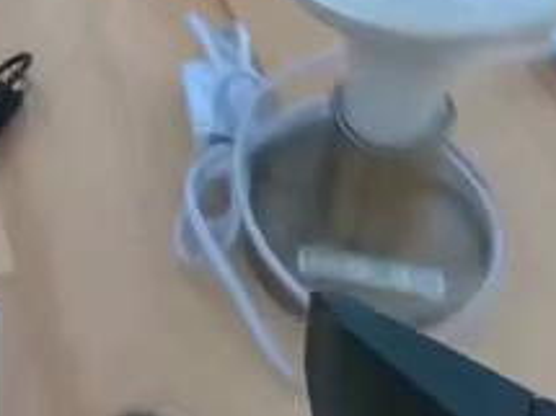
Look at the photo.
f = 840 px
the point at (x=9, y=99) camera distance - 38.3 centimetres.
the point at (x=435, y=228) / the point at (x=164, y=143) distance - 12.3 centimetres.
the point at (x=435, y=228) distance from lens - 35.3 centimetres.
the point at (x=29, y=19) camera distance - 42.8 centimetres.
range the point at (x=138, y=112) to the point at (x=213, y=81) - 4.4 centimetres.
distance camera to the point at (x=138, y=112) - 39.6 centimetres.
